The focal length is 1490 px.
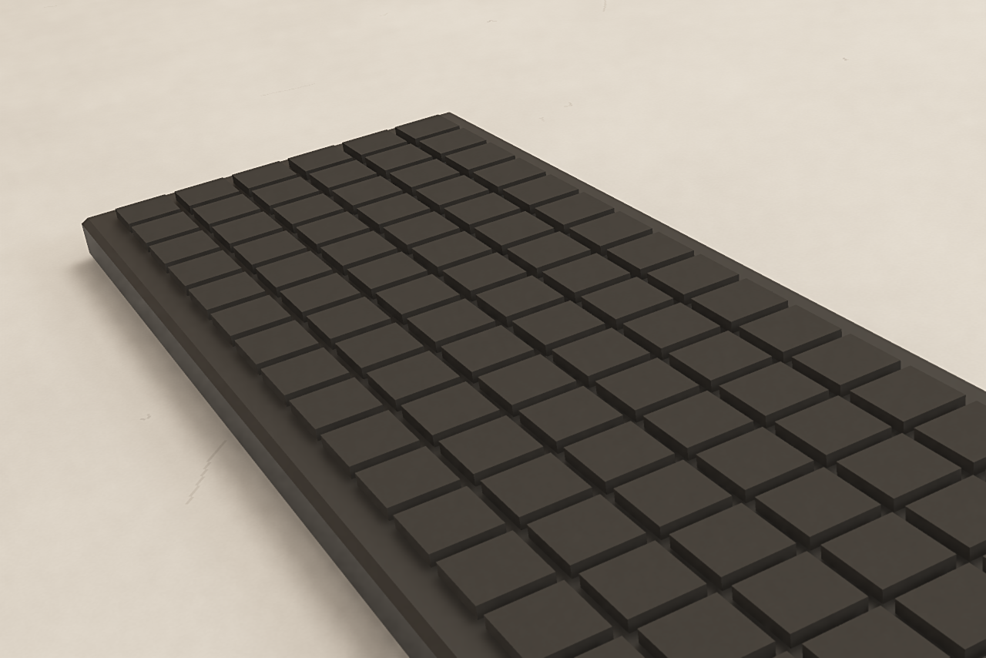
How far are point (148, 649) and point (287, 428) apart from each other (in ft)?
0.20

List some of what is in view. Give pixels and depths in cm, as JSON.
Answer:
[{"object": "keyboard", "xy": [561, 411], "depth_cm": 31.3}]

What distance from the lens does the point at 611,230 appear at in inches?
15.49

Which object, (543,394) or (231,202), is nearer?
(543,394)

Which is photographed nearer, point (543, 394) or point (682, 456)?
point (682, 456)

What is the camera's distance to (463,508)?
0.29 m

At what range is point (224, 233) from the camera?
428 millimetres

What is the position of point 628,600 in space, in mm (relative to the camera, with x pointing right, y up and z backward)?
(23, -46, -254)

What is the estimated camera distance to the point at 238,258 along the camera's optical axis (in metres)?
0.42

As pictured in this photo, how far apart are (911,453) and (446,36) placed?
403 mm

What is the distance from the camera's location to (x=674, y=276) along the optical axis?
1.193 ft

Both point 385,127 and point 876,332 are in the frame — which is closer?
point 876,332

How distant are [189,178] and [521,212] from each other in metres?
0.16

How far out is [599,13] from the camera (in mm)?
644

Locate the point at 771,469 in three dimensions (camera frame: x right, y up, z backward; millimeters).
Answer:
(53, -27, -284)

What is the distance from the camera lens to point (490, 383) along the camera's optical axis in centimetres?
32.8

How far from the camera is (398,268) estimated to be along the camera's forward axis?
1.278 ft

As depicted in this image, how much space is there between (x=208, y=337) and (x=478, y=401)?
8.8cm
